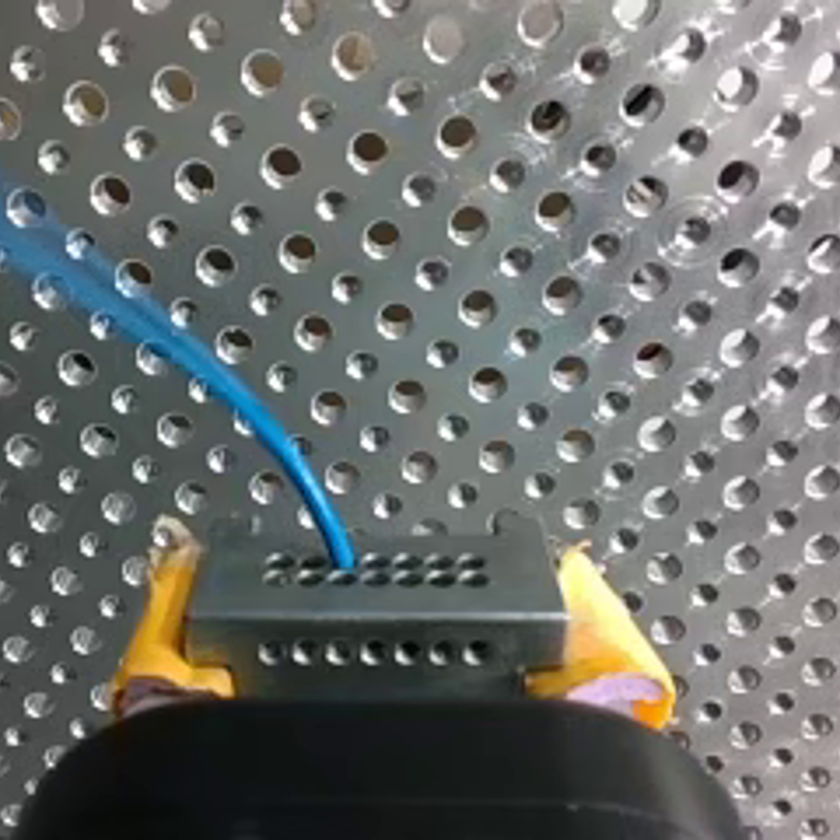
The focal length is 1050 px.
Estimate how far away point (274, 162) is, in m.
0.244
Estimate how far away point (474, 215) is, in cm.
24.7
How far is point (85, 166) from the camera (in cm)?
24.0
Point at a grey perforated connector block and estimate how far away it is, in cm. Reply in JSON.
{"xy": [432, 621], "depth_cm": 12.1}
